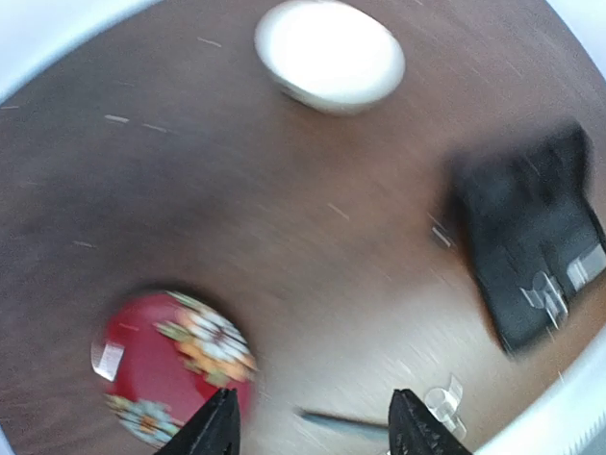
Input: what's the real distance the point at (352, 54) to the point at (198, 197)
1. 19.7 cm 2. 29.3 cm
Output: 1. 19.7 cm
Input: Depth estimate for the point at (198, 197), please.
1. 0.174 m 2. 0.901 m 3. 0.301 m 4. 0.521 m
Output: 3. 0.301 m
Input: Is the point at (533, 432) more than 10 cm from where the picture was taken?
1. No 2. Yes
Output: 2. Yes
